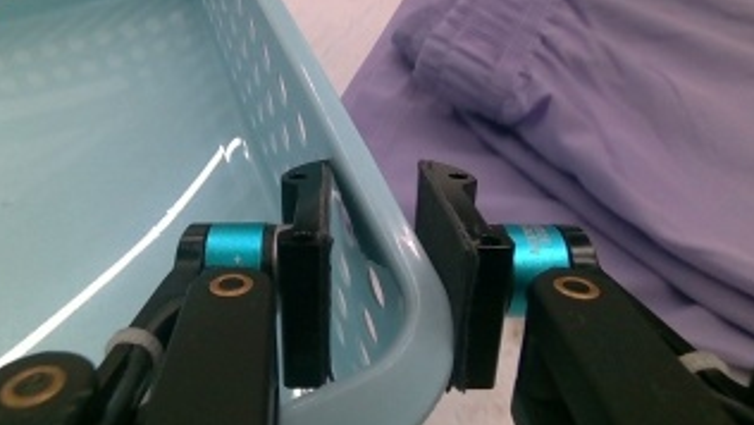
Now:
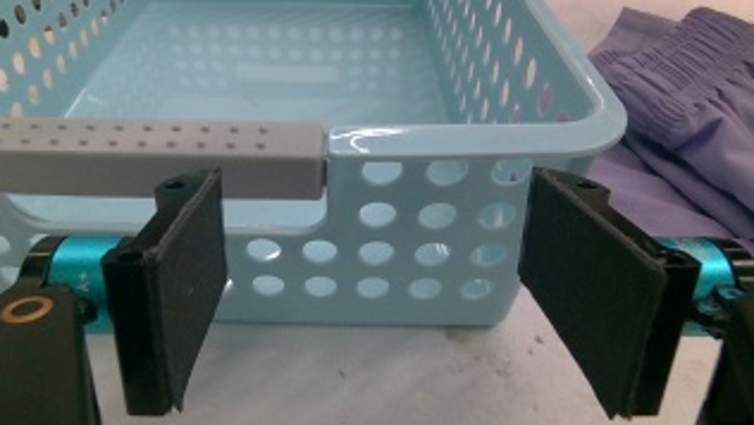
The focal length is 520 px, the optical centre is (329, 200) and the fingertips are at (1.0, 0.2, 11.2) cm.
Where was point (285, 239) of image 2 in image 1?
out of view
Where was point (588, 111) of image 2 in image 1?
[402, 317]
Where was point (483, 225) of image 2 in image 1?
[319, 423]
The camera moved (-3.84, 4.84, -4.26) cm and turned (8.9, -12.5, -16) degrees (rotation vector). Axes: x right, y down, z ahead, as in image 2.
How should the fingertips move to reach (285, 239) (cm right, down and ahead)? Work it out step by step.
Same point in image 1: out of view, so can't triangulate
Depth by eye ≈ 13.4 cm
Right of the camera = (x − centre x) × depth ÷ focal length = (285 − 329) × 13.4 ÷ 520 = -1.1 cm
Down from the camera = (y − centre y) × depth ÷ focal length = (239 − 200) × 13.4 ÷ 520 = 1.0 cm
From the fingertips = (right, down, depth) − fingertips = (-1.1, 1.0, 13.4) − (1.0, 0.2, 11.2) = (-2.1, 0.8, 2.2) cm
Would closing now pinch that exact spot? no
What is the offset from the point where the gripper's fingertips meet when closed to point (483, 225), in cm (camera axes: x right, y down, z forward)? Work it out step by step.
Same point in image 1: (319, 423)
Lens distortion: small
With the camera's turn undone = (319, 423) rotated by (-8.9, 12.5, 16) degrees = (357, 531)
Parallax in y = 531 − 225 = 306 px
Pixels from centre = 531 − 200 = 331 px
Depth = (focal length × move down − pixels from centre × move ahead) ÷ parallax = (520 × 4.84 − 331 × (-4.26)) ÷ 306 = (2516.8 − (-1410.06)) ÷ 306 = 3926.86 ÷ 306 = 12.8 cm
Right of the camera = (x − centre x) × depth ÷ focal length = (483 − 329) × 12.8 ÷ 520 = 3.8 cm
Down from the camera = (y − centre y) × depth ÷ focal length = (225 − 200) × 12.8 ÷ 520 = 0.6 cm
From the fingertips = (right, down, depth) − fingertips = (3.8, 0.6, 12.8) − (1.0, 0.2, 11.2) = (2.8, 0.4, 1.6) cm
Would closing now pinch that exact spot? maybe
